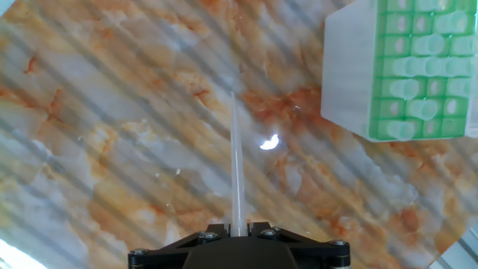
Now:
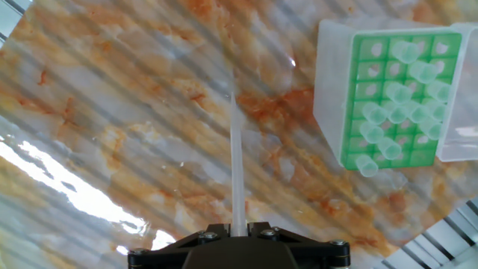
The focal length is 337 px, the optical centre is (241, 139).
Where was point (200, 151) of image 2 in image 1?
[200, 156]
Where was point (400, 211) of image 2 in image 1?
[413, 232]
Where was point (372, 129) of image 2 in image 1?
[404, 88]
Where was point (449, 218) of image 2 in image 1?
[463, 240]
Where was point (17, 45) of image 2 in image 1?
[8, 27]
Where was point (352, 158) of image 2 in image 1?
[383, 127]
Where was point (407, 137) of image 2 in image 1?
[437, 102]
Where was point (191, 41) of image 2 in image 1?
[197, 32]
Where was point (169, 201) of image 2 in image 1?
[160, 219]
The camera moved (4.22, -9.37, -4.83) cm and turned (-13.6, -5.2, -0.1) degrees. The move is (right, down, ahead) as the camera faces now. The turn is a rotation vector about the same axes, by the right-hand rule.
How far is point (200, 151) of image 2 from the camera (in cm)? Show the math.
In image 1: (200, 156)
Lens distortion: small
Corrected for the turn = (200, 156) rotated by (13.6, 5.2, 0.1) degrees = (231, 75)
Disparity in y = 75 − 151 = -76 px
Pixels from centre = 75 − 139 = -64 px
Depth = (focal length × move down − pixels from centre × move ahead) ÷ disparity = (337 × (-9.37) − (-64) × (-4.83)) ÷ (-76) = (-3157.69 − 309.12) ÷ (-76) = -3466.81 ÷ (-76) = 45.6 cm
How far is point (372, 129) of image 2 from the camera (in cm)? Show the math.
In image 1: (404, 88)
Lens distortion: small
Corrected for the turn = (404, 88) rotated by (13.6, 5.2, 0.1) degrees = (457, -3)
Disparity in y = -3 − 129 = -132 px
Pixels from centre = -3 − 139 = -142 px
Depth = (focal length × move down − pixels from centre × move ahead) ÷ disparity = (337 × (-9.37) − (-142) × (-4.83)) ÷ (-132) = (-3157.69 − 685.86) ÷ (-132) = -3843.55 ÷ (-132) = 29.1 cm
